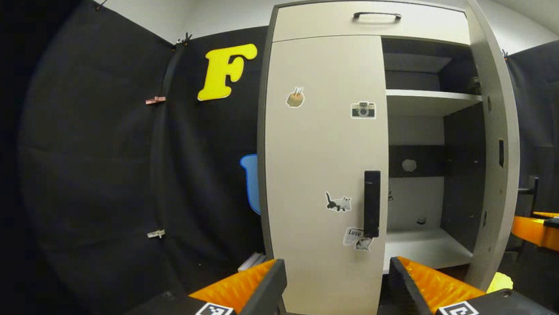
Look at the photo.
Q: Estimate how far pixel 325,66 lies from pixel 167,215 in the physical scene.
Options: 0.36 m | 0.71 m | 1.00 m | 0.51 m
A: 1.00 m
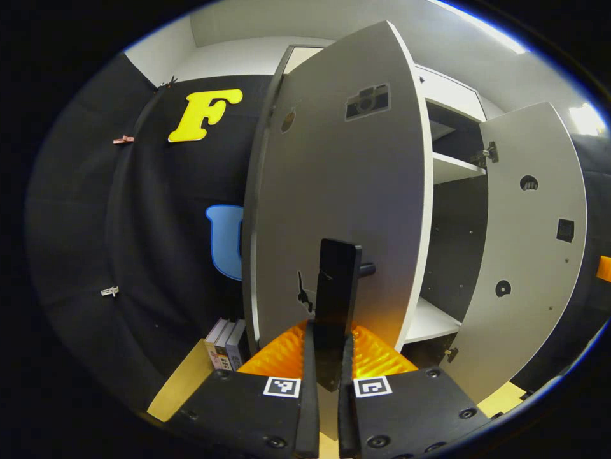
Q: Estimate how far pixel 350,122 lies from pixel 415,220 in the physical scene.
Options: 0.04 m | 0.11 m | 0.06 m | 0.02 m
A: 0.11 m
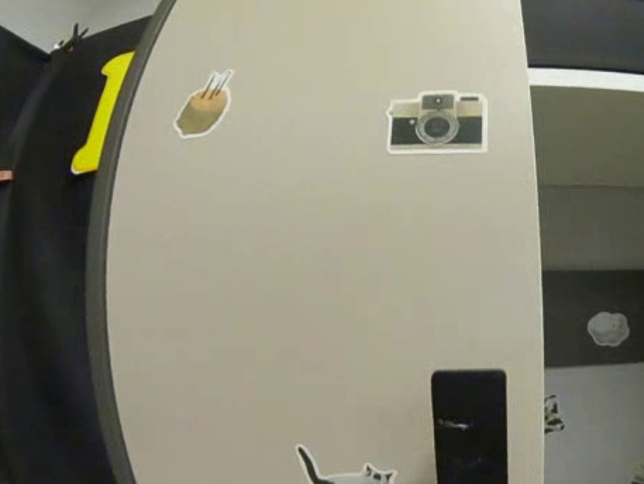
Q: Estimate how far pixel 361,464 lies from pixel 313,301 in the physical scene.
Options: 0.20 m | 0.10 m
A: 0.10 m
